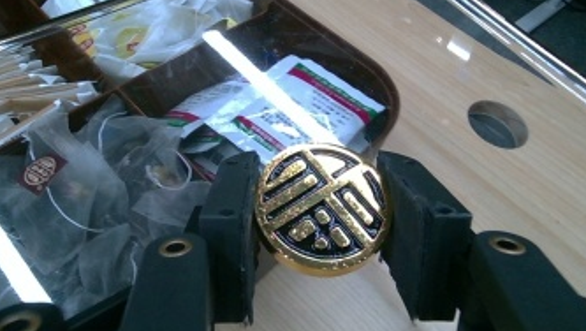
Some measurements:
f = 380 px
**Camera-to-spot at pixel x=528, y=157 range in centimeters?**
29.8

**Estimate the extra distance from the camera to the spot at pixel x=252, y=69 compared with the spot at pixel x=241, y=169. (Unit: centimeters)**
15.9

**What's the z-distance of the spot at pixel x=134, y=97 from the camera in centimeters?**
22.6

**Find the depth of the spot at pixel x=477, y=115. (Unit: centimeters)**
31.8

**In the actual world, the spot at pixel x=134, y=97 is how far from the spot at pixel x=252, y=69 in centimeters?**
7.6

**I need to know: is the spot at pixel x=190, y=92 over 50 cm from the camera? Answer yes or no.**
No.

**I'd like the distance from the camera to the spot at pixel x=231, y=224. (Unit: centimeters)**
7.1

